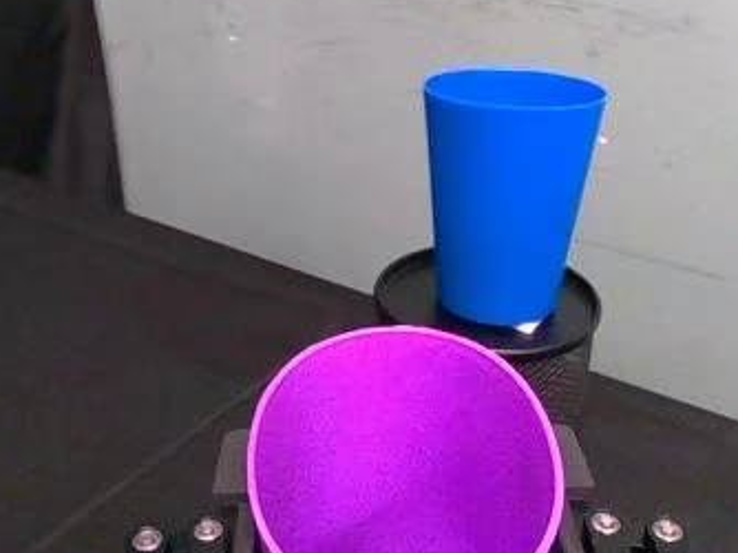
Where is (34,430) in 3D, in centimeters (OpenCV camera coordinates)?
(-15.6, 7.1, 40.7)

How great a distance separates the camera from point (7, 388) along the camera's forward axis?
436 millimetres

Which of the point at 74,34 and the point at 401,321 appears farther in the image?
the point at 74,34

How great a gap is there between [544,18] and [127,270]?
0.386 m

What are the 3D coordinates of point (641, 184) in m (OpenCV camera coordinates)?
(0.218, -0.074, 0.700)

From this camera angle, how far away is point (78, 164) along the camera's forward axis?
1.045 m

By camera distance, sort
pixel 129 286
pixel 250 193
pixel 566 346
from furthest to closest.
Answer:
pixel 250 193
pixel 129 286
pixel 566 346

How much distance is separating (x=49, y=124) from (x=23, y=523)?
740mm

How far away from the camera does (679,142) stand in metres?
0.671

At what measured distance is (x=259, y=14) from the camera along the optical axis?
2.848 feet

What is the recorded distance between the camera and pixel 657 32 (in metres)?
0.646

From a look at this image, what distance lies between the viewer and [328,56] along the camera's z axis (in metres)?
0.836

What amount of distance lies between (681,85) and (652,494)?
374 mm

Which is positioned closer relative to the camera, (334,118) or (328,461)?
(328,461)

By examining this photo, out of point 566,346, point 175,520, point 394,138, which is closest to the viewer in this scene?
point 566,346

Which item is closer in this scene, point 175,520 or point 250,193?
point 175,520

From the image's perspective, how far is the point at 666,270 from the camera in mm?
718

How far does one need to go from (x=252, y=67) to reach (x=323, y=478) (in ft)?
2.554

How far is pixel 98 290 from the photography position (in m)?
0.531

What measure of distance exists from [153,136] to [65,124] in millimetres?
105

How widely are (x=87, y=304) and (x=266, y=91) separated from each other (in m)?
0.442

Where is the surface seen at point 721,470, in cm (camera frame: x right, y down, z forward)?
(15.7, 8.5, 40.4)

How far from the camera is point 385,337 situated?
16.4cm
